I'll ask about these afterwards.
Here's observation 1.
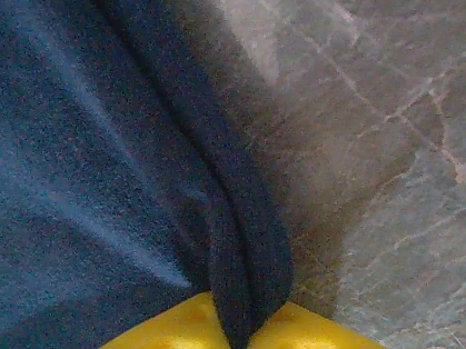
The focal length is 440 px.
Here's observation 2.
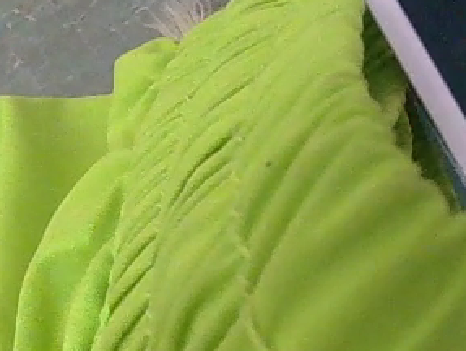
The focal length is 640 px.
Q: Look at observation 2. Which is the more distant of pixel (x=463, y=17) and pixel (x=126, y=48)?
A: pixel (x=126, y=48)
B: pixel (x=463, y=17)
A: A: pixel (x=126, y=48)
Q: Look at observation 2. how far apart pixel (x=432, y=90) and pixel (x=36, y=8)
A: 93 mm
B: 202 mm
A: B: 202 mm
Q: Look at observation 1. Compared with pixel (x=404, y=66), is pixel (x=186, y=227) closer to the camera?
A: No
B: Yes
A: A: No
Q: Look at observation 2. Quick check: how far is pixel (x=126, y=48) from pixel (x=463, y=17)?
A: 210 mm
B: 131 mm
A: B: 131 mm
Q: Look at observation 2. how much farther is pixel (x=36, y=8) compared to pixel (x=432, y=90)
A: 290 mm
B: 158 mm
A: B: 158 mm
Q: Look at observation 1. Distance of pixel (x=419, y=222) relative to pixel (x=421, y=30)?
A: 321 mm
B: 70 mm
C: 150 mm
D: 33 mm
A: D: 33 mm
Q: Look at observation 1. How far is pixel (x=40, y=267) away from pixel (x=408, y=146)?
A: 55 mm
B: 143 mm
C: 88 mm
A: C: 88 mm
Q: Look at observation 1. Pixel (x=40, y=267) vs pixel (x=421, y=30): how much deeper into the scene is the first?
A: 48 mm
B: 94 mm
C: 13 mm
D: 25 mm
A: A: 48 mm
